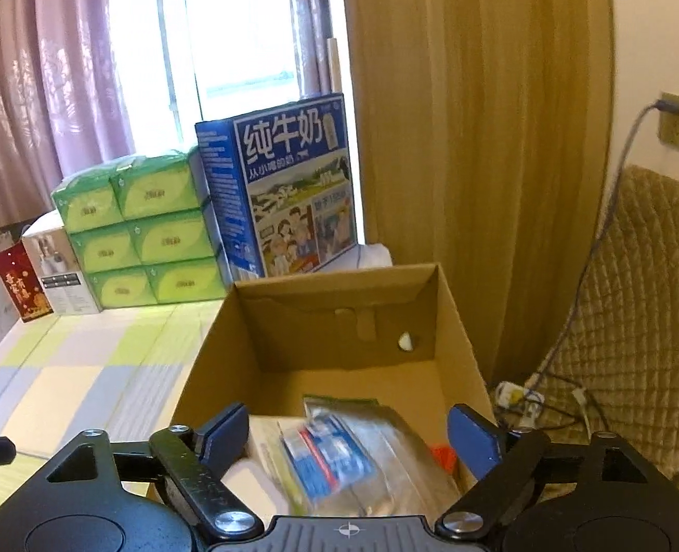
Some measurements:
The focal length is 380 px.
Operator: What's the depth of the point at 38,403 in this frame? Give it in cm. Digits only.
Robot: 43.0
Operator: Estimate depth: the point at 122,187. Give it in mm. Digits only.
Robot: 495
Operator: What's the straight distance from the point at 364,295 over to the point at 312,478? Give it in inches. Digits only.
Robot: 7.7
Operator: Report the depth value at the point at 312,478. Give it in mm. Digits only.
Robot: 235
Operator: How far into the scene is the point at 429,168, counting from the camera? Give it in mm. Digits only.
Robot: 640
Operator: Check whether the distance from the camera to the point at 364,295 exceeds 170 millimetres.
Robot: yes
